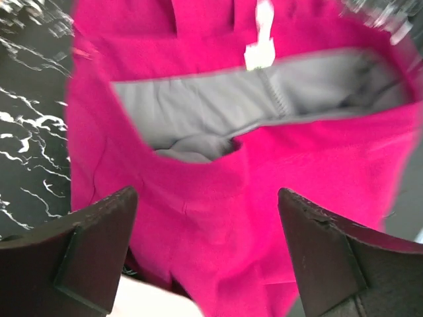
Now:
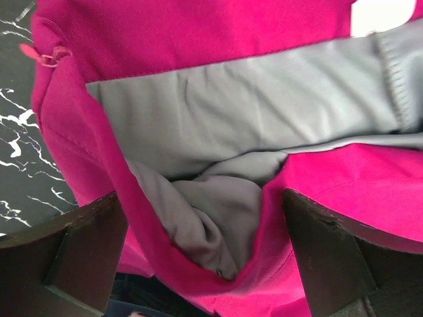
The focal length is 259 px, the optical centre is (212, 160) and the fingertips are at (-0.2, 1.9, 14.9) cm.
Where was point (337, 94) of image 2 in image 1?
[247, 97]
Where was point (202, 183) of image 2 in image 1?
[175, 152]
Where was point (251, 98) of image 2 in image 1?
[196, 97]
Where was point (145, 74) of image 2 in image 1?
[135, 80]
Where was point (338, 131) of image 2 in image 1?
[250, 119]
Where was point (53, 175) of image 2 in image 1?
[48, 168]
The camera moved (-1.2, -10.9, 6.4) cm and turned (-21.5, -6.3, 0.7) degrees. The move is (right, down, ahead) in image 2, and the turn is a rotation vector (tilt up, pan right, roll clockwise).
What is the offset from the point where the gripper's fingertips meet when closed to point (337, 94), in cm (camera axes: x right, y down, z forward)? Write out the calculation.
Match in image 1: (247, 97)
Lens distortion: small
With the camera's turn undone = (247, 97) rotated by (21.5, 6.3, -0.7) degrees = (285, -27)
Shift in y = -27 − 94 = -121 px
Pixels from centre = -27 − 160 = -187 px
Depth = (focal length × move down − pixels from centre × move ahead) ÷ shift = (259 × (-10.9) − (-187) × 6.4) ÷ (-121) = (-2823.1 − (-1196.8)) ÷ (-121) = -1626.3 ÷ (-121) = 13.4 cm
Right of the camera = (x − centre x) × depth ÷ focal length = (337 − 212) × 13.4 ÷ 259 = 6.5 cm
Down from the camera = (y − centre y) × depth ÷ focal length = (94 − 160) × 13.4 ÷ 259 = -3.4 cm
From the fingertips = (right, down, depth) − fingertips = (6.5, -3.4, 13.4) − (-0.2, 1.9, 14.9) = (6.7, -5.3, -1.5) cm
Would the fingertips close on that exact spot? no
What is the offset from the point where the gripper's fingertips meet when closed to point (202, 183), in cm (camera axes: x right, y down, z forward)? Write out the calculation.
Match in image 1: (175, 152)
Lens distortion: small
With the camera's turn undone = (175, 152) rotated by (21.5, 6.3, -0.7) degrees = (201, 49)
Shift in y = 49 − 183 = -134 px
Pixels from centre = 49 − 160 = -111 px
Depth = (focal length × move down − pixels from centre × move ahead) ÷ shift = (259 × (-10.9) − (-111) × 6.4) ÷ (-134) = (-2823.1 − (-710.4)) ÷ (-134) = -2112.7 ÷ (-134) = 15.8 cm
Right of the camera = (x − centre x) × depth ÷ focal length = (202 − 212) × 15.8 ÷ 259 = -0.6 cm
Down from the camera = (y − centre y) × depth ÷ focal length = (183 − 160) × 15.8 ÷ 259 = 1.4 cm
From the fingertips = (right, down, depth) − fingertips = (-0.6, 1.4, 15.8) − (-0.2, 1.9, 14.9) = (-0.4, -0.5, 0.9) cm
Would the fingertips close on that exact spot? maybe
